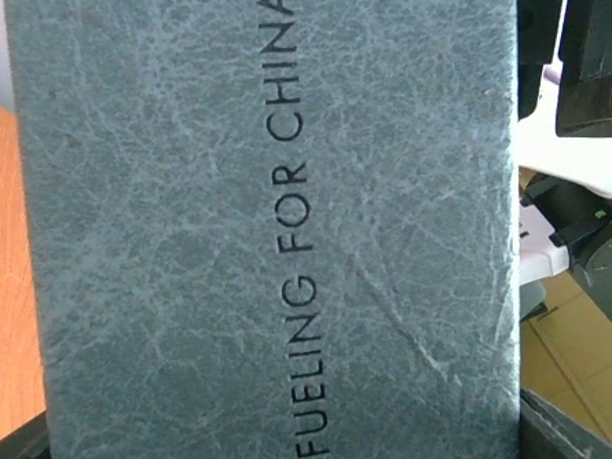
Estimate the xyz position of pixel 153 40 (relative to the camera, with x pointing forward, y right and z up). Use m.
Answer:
(0.067, -0.019, 0.024)

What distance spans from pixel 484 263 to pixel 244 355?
36 mm

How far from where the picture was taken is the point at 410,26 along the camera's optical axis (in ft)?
0.24

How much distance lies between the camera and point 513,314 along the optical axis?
0.254ft

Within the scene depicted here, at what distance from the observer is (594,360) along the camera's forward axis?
2.15m

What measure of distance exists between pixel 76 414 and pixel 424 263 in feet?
0.16

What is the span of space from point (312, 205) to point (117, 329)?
3.0 centimetres

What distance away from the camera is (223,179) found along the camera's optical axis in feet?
0.23

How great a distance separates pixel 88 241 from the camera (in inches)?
2.64

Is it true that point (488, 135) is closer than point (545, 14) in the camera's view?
Yes

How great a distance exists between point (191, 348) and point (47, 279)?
0.066ft

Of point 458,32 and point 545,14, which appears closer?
point 458,32

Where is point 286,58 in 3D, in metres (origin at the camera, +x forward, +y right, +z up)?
(0.070, -0.003, 0.022)

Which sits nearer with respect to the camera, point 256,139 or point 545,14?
point 256,139

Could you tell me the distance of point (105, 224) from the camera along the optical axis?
0.221 feet

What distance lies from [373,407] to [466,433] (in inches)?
0.58

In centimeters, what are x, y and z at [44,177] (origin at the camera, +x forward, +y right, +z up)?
(6.6, -3.3, 0.6)

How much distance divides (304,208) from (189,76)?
2.3cm

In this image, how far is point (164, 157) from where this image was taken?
6.8 cm

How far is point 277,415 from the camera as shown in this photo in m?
0.07

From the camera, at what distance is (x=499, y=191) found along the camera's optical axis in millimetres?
76
